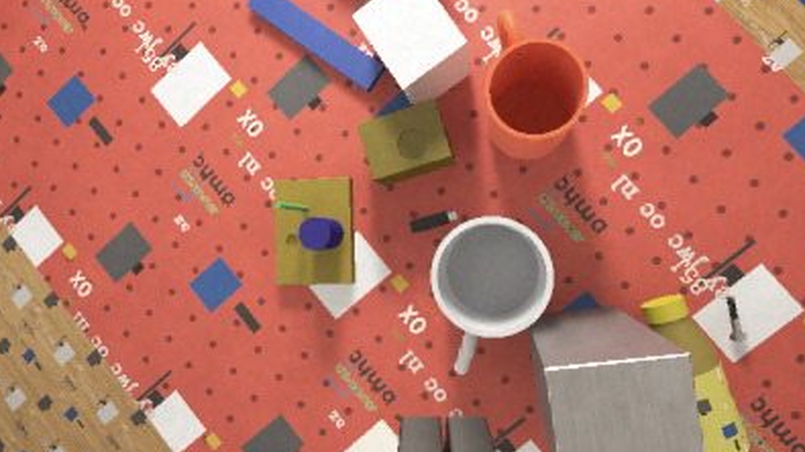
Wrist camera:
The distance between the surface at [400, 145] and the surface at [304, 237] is 10.4 centimeters.
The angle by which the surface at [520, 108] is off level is 0 deg.
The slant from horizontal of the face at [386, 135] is 1 deg.
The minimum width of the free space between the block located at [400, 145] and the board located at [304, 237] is 2.6 centimeters.
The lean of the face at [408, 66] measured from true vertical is 89 deg.
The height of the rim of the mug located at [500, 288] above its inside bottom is 7.4 centimeters.
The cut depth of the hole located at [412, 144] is 0.4 centimeters.
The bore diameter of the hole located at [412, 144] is 2.3 centimeters.
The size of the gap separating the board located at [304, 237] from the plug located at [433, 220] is 5.0 centimeters.
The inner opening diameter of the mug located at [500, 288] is 7.5 centimeters.
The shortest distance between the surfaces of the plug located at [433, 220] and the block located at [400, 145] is 3.6 centimeters.
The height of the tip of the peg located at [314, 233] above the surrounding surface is 3.9 centimeters.
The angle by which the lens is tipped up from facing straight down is 10 deg.
